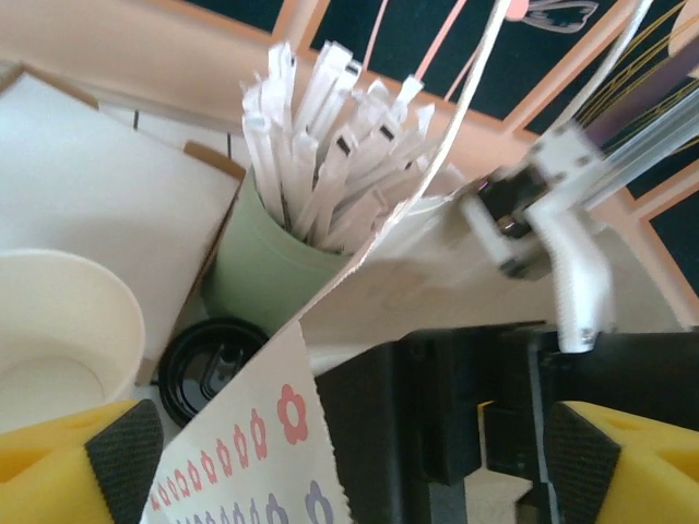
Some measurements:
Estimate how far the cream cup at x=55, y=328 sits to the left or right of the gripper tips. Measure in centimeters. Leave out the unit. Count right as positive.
-16.2
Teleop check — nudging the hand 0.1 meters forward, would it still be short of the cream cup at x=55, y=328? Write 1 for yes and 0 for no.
1
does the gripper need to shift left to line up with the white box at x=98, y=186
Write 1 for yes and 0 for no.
1
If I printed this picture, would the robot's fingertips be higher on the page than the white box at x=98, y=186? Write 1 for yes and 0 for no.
0
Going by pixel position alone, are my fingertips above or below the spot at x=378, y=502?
above
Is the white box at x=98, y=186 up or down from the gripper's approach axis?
down
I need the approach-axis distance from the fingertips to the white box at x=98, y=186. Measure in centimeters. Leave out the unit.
27.3
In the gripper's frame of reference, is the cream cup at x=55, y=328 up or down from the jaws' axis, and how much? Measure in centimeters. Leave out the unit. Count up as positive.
-6.3
